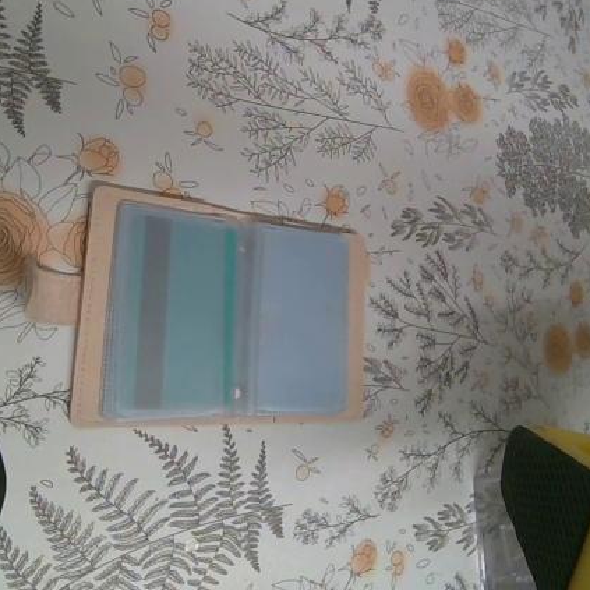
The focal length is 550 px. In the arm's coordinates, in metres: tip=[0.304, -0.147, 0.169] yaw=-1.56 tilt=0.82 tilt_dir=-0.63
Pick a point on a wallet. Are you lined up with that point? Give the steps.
Wallet: at (223, 314)
Going straight down, the gripper lands at: (49, 397)
Gap right in the image ≈ 0.078 m
Gap up in the image ≈ 0.036 m
Image right, in the arm's axes = (cos(yaw), sin(yaw)) = (cos(-1.56), sin(-1.56)) = (0.011, -1.000)
Image up, in the arm's axes = (-sin(yaw), cos(yaw)) = (1.000, 0.011)
Move = gap right · image right + gap up · image up = 0.078 · (0.011, -1.000) + 0.036 · (1.000, 0.011) = (0.037, -0.078) m
Target = tip + move = (0.304, -0.147) + (0.037, -0.078) = (0.341, -0.225) m
Distance to move = √(0.037² + (-0.078)²) = 0.086 m
Lined up (within 0.02 m)? 0.086 ≥ 0.02, so no
